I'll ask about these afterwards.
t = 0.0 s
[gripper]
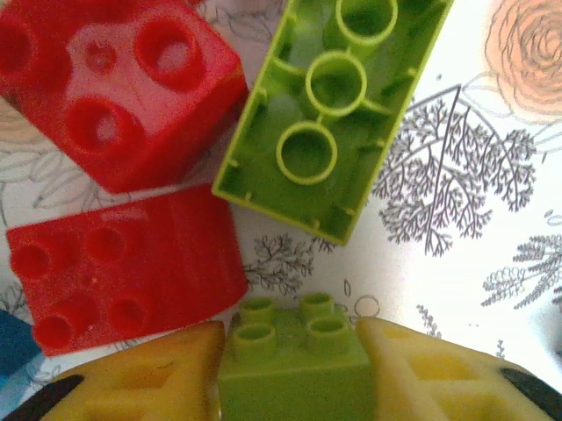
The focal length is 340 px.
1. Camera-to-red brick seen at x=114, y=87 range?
5.4 cm
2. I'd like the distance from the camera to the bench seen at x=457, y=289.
10.1 cm
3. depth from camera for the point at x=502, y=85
9.5 cm
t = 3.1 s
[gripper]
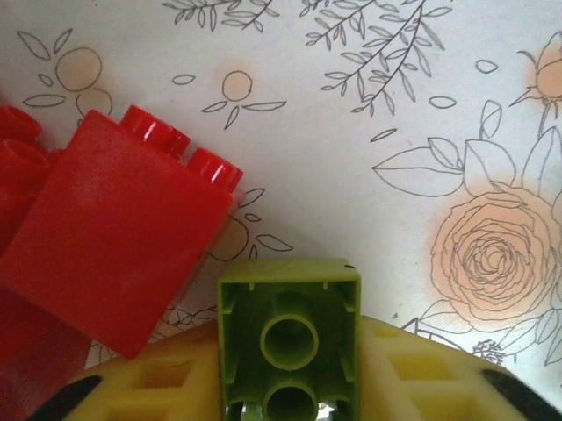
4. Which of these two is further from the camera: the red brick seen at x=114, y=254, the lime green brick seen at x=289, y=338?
the lime green brick
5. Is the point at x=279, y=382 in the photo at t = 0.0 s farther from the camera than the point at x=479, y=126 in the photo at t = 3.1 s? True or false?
false
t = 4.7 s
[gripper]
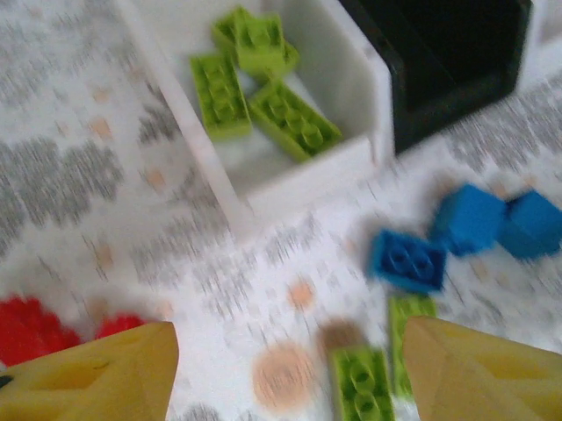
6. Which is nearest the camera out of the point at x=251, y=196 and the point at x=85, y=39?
the point at x=251, y=196
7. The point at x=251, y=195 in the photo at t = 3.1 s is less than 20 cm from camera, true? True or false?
true
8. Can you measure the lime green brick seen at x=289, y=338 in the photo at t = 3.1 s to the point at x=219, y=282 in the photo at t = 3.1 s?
2.5 cm
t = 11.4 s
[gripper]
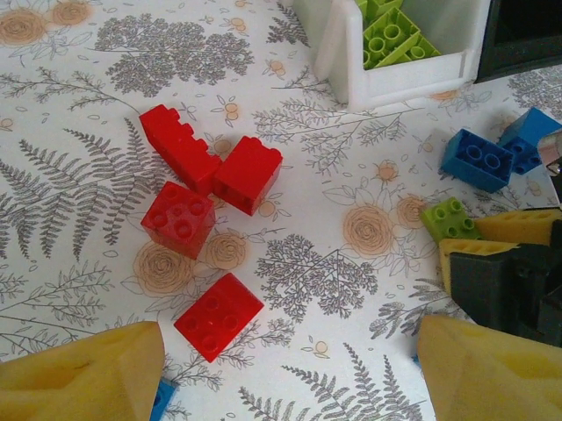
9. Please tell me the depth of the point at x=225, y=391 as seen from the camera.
20.6 cm
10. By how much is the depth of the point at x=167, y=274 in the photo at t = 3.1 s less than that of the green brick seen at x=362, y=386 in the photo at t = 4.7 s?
13.7 cm
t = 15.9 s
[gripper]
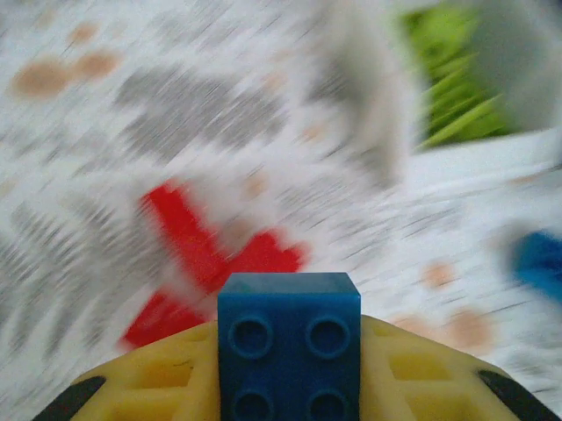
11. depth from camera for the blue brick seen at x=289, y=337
7.5 cm
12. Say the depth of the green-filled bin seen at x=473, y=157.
21.0 cm
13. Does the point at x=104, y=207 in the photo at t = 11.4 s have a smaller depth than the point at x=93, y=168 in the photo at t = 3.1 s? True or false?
false
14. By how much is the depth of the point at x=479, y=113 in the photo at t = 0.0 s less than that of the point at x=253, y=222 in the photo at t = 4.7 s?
11.2 cm
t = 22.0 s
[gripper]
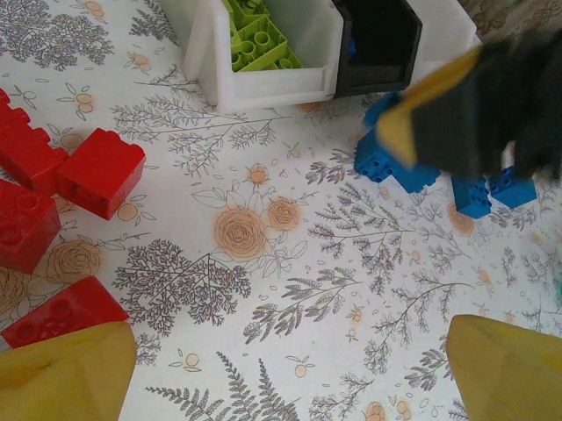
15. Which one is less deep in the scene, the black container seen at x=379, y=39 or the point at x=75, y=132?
the point at x=75, y=132
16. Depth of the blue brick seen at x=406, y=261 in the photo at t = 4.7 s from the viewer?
22.7 cm
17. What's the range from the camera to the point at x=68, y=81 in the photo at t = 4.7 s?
26.1 cm
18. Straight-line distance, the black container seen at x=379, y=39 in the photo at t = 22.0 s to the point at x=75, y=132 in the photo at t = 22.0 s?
33.1 cm
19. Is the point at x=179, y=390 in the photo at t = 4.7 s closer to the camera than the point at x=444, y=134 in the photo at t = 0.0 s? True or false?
false
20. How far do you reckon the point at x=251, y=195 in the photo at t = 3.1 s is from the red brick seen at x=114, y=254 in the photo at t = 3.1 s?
4.1 cm
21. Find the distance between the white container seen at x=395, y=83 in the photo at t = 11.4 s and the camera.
26.4 cm
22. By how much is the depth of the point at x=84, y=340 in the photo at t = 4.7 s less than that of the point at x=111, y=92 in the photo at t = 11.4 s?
5.6 cm
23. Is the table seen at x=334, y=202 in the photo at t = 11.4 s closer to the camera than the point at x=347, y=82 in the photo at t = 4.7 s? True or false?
false
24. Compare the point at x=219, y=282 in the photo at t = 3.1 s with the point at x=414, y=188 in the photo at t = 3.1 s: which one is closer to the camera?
the point at x=219, y=282 in the photo at t = 3.1 s
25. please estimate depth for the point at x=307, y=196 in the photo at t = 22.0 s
29.5 cm
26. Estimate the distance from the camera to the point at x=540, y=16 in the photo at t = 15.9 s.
21.5 cm
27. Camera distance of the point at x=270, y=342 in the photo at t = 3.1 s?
8.2 cm
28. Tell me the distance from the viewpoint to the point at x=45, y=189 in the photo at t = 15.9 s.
22.6 cm
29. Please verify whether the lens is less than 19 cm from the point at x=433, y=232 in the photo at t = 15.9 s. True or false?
false
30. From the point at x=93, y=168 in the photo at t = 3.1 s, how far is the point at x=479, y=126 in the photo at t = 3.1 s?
9.8 cm
